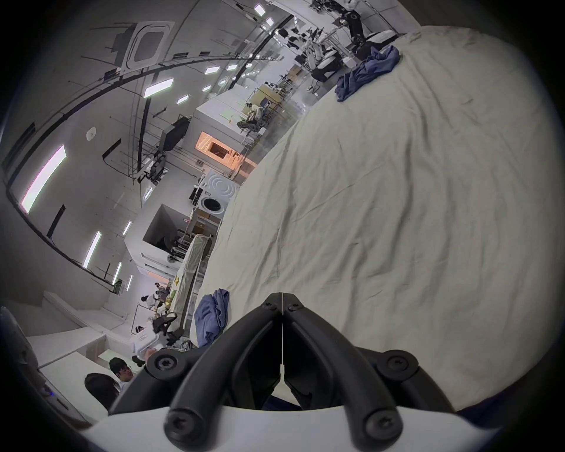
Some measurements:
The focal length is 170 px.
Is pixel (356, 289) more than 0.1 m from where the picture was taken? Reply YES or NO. YES
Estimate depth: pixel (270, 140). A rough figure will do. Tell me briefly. 4.09 m or so.
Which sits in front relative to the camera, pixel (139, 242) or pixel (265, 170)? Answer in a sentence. The nearer one is pixel (265, 170).
